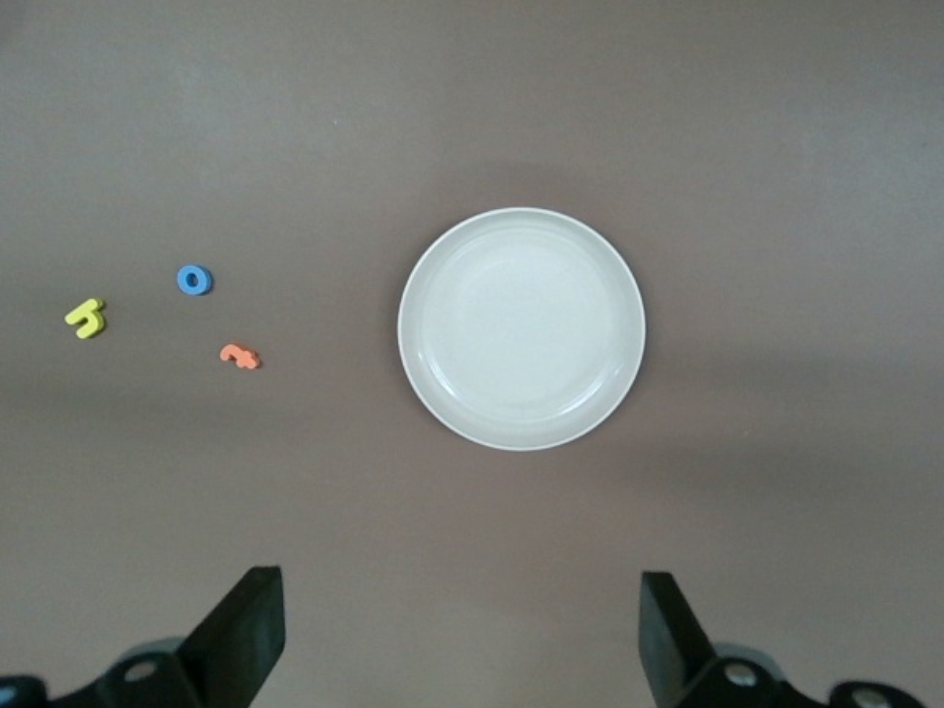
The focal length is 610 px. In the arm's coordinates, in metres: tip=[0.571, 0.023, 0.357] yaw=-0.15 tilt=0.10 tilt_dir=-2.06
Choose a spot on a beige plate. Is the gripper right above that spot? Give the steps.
Beige plate: pixel (519, 331)
Where the gripper would land: (504, 344)
Gap right in the picture ≈ 0.013 m
Gap up in the picture ≈ 0.012 m
Picture right, in the arm's axes = (cos(yaw), sin(yaw)) = (cos(-0.15), sin(-0.15)) = (0.989, -0.149)
Picture up, in the arm's axes = (-sin(yaw), cos(yaw)) = (0.149, 0.989)
Move = gap right × picture right + gap up × picture up = 0.013 × (0.989, -0.149) + 0.012 × (0.149, 0.989) = (0.015, 0.010) m
New position = tip + move = (0.571, 0.023) + (0.015, 0.010) = (0.586, 0.033) m
Length of the move = √(0.015² + 0.010²) = 0.018 m
Lined up (within 0.02 m)? 0.018 < 0.02, so yes
